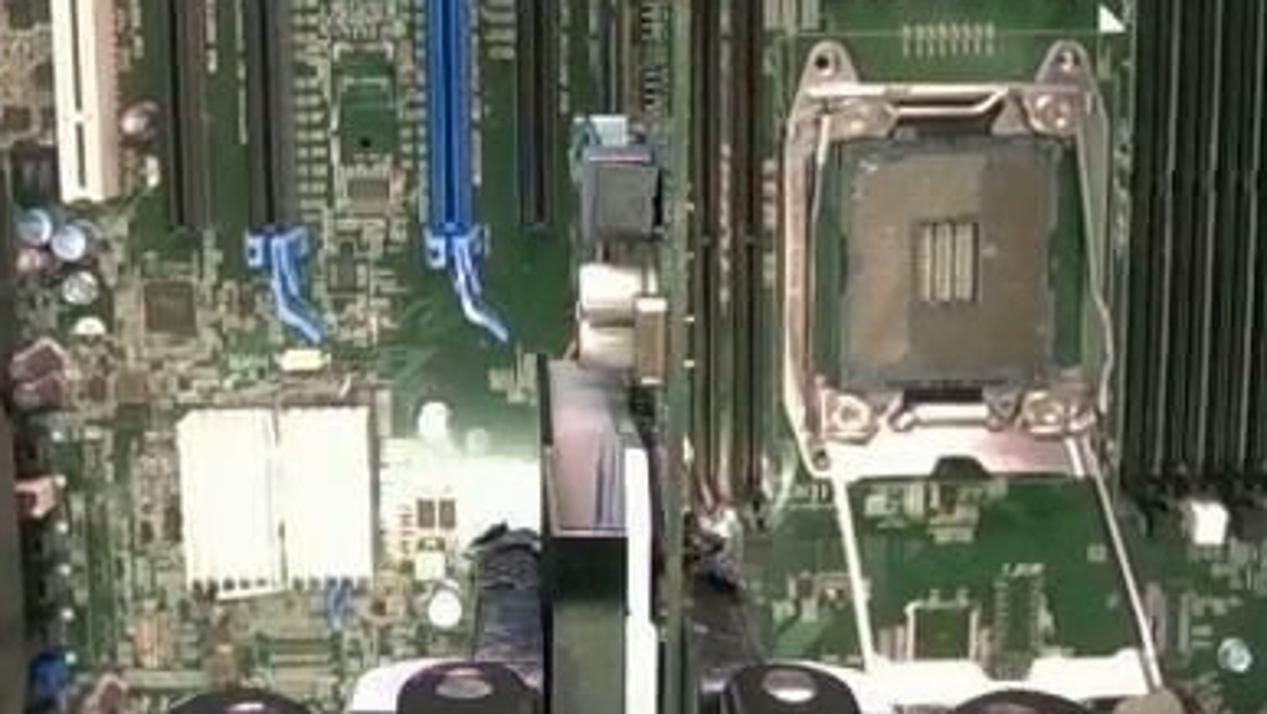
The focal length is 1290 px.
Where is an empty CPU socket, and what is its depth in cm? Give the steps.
Location: (947, 257)
Opposite edges: (944, 83), (944, 456)
Size in the image = 456 - 83 = 373 px
Physical size ~ 8.6 cm
Distance = focal length * physical size / size in the image = 1290 * 8.6 / 373 = 29.7 cm
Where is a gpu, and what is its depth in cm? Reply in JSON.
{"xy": [594, 564], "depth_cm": 12.8}
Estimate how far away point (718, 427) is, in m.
0.305
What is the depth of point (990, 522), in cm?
31.0
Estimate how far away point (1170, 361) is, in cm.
30.4
